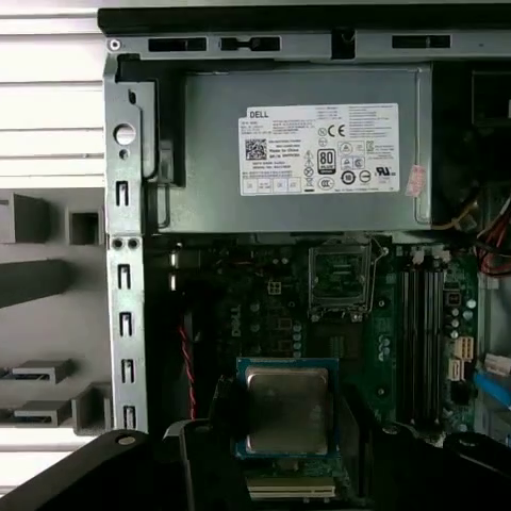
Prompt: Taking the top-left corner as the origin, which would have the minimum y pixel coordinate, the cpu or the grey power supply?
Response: The grey power supply.

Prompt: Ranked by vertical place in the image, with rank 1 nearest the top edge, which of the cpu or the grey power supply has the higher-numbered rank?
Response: The cpu.

